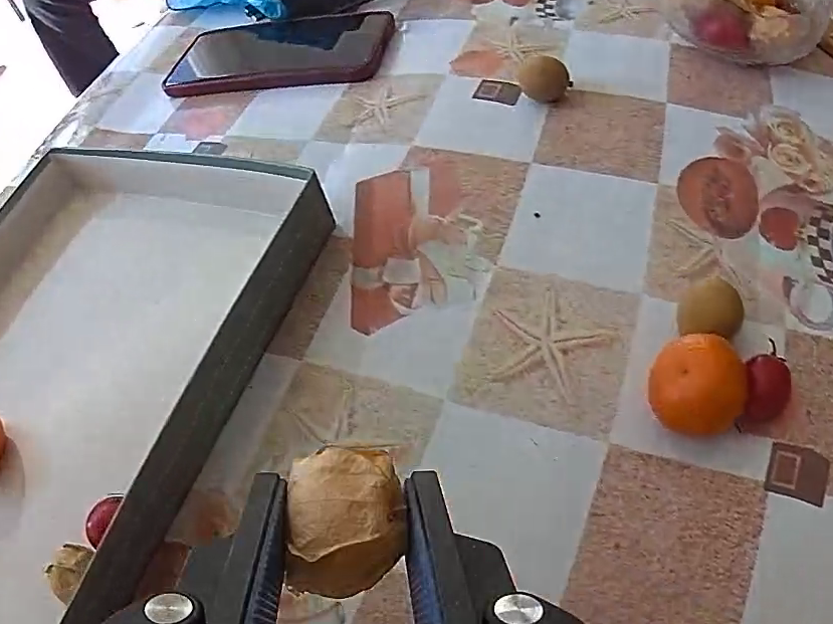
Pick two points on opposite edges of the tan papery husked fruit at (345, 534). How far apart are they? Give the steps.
Real span ≈ 2.7 cm
Endpoints: (345, 445), (345, 599)
Apparent span = 599 − 445 = 154 px
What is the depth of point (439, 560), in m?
0.08
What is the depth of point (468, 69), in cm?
33.7
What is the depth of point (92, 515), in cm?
21.7
